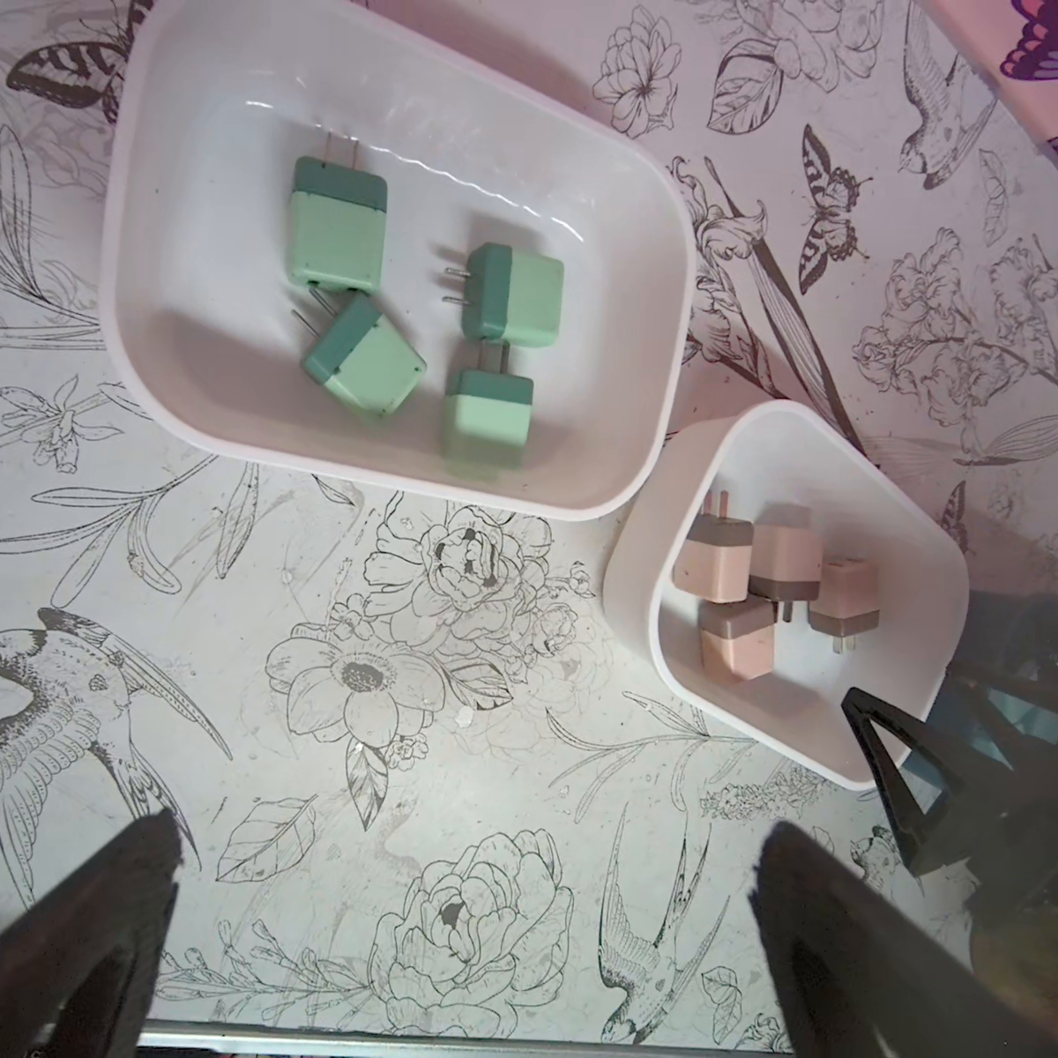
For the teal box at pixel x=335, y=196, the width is 0.040 meters.
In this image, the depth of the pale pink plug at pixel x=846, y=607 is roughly 0.407 meters.
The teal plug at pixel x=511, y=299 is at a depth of 0.295 meters.
